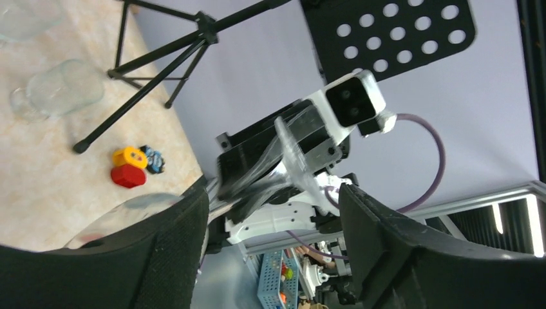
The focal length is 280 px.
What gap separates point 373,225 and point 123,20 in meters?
0.64

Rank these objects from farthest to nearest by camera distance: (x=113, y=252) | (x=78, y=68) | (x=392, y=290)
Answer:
1. (x=78, y=68)
2. (x=392, y=290)
3. (x=113, y=252)

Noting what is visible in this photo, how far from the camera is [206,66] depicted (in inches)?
33.11

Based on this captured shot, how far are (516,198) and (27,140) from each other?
3.769 ft

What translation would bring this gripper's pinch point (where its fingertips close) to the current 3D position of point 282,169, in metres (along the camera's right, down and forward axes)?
(0.004, -0.008, 0.067)

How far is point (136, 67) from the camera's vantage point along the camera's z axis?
58.3cm

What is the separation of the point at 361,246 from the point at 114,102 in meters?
0.66

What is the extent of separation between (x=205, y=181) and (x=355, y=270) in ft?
2.69

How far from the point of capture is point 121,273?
2.48 inches

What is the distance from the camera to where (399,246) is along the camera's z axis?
0.259ft

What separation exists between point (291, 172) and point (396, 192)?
749 millimetres

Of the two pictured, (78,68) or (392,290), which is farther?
(78,68)

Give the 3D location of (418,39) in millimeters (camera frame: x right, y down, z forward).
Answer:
(251, -204, 490)

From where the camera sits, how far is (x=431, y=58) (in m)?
0.49

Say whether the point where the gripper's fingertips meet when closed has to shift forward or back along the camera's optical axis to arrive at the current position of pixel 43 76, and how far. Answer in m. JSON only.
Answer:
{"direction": "forward", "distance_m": 0.243}

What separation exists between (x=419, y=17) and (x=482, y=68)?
37.2 cm

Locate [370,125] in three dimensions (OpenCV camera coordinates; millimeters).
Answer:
(88, -27, 264)

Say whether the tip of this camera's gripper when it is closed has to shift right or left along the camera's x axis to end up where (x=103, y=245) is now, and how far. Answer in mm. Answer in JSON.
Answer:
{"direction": "left", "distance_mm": 45}

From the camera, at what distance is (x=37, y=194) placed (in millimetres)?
413

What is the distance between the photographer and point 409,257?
0.07m

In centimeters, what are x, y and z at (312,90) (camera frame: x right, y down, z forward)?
(10.2, -18.7, 81.2)

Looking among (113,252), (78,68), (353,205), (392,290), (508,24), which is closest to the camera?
(113,252)

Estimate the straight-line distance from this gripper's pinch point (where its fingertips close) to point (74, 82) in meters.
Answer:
0.42

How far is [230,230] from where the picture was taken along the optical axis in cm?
59.9

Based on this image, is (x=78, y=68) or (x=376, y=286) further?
(x=78, y=68)

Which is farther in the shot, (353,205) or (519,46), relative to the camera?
(519,46)

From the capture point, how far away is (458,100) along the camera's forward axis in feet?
2.47
